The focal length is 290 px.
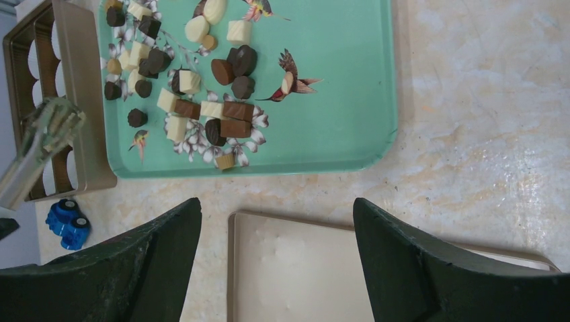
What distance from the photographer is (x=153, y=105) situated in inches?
17.13

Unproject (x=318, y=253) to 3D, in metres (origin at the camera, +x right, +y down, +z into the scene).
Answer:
(0.037, 0.102, 0.324)

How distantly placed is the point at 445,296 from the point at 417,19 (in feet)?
0.894

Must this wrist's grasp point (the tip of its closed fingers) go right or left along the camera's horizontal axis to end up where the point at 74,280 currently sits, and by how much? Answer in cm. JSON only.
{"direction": "left", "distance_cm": 3.8}

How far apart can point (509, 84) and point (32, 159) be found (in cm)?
46.9

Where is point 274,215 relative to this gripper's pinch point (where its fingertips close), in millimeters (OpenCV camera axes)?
(-9, 42, 198)

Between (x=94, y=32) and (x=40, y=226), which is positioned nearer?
(x=94, y=32)

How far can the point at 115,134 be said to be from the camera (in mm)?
478

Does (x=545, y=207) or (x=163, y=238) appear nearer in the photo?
(x=163, y=238)

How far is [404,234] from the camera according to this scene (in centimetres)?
9.5

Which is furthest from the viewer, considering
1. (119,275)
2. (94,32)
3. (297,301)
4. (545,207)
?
(94,32)

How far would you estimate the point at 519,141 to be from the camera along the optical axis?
0.235m

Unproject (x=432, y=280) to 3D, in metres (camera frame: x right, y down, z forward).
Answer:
(0.037, 0.029, 0.071)

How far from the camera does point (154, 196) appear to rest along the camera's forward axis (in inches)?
17.72

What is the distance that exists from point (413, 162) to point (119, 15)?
47.7 cm

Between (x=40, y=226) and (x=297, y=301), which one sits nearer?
(x=297, y=301)

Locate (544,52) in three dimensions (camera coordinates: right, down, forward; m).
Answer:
(0.204, -0.087, 0.225)

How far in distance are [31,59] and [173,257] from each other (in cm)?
67.8

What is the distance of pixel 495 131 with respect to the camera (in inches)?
9.55

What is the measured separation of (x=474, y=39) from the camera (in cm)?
24.7

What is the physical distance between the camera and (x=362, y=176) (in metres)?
0.297

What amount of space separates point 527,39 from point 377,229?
0.233m

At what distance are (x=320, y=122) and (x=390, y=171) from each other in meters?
0.088

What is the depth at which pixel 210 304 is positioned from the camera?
1.328ft

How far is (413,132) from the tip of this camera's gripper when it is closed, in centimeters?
18.2

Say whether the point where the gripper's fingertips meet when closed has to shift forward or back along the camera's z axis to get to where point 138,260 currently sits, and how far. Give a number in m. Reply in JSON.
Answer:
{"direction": "back", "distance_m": 0.067}

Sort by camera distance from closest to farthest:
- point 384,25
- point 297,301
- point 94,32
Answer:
1. point 384,25
2. point 297,301
3. point 94,32
